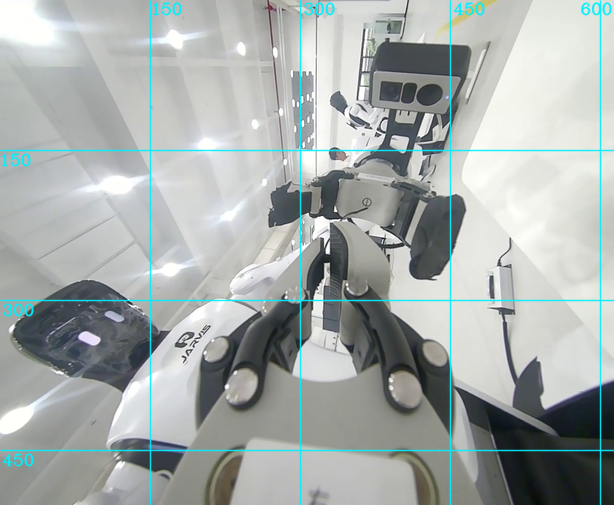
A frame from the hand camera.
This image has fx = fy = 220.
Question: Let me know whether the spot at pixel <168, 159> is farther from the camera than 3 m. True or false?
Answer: True.

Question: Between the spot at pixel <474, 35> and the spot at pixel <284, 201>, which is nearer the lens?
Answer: The spot at pixel <284, 201>.

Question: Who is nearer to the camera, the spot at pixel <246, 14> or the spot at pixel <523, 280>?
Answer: The spot at pixel <523, 280>.

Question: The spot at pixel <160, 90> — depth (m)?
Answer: 3.96 m.

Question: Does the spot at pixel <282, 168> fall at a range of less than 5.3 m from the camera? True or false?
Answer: False.

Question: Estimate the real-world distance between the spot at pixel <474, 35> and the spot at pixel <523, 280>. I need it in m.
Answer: 2.73 m.

